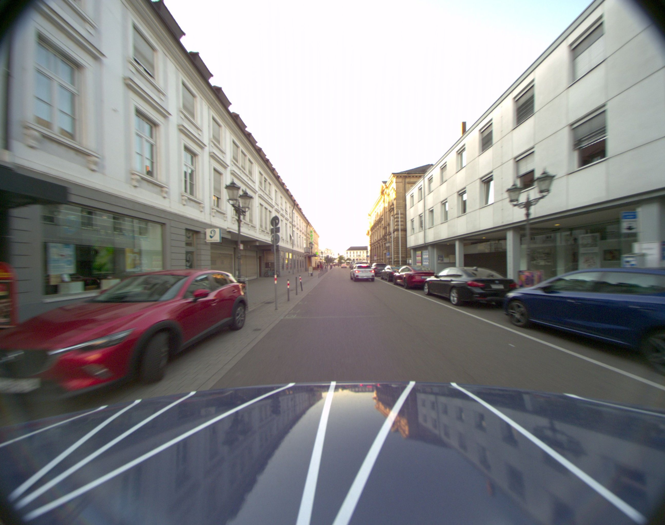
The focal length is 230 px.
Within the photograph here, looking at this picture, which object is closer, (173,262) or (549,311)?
(549,311)

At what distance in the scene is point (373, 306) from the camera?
29.1ft

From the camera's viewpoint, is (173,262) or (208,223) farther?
(208,223)

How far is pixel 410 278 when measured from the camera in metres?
13.5

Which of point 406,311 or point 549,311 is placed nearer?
point 549,311

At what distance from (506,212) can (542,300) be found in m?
11.6

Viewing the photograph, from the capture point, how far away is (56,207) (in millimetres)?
4569

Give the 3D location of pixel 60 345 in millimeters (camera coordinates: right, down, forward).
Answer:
(-3057, 896, 2612)

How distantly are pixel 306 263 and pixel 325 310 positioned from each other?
44.2 meters

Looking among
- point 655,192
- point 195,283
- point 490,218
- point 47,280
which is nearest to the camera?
point 195,283

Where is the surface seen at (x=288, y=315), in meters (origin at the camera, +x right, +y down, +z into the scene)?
(-1.53, 1.69, 7.85)

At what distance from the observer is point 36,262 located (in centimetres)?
548

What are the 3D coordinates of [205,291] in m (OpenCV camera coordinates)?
(-2.86, 0.59, 5.23)

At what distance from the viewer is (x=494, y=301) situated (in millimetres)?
7303

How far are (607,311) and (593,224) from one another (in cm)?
1281

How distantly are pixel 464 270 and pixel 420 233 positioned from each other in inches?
382

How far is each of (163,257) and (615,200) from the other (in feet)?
57.0

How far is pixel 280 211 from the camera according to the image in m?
27.7

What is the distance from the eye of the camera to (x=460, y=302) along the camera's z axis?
8.12 m

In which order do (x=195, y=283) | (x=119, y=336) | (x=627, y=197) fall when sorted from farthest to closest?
(x=627, y=197), (x=195, y=283), (x=119, y=336)

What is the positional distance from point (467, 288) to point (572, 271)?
15.2 m

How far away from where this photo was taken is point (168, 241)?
384 inches

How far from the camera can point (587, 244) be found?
41.3ft
